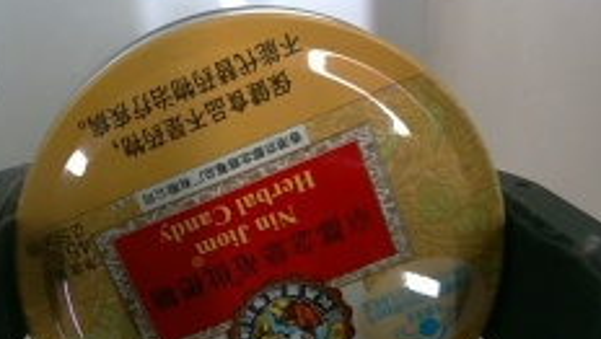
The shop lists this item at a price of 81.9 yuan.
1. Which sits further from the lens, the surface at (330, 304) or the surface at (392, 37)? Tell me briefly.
The surface at (392, 37) is farther.
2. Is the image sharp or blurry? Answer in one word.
Blurry
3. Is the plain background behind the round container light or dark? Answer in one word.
Light
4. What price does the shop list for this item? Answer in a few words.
81.9 yuan
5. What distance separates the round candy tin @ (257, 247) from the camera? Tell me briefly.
It's roughly 7.8 centimeters from the lens.
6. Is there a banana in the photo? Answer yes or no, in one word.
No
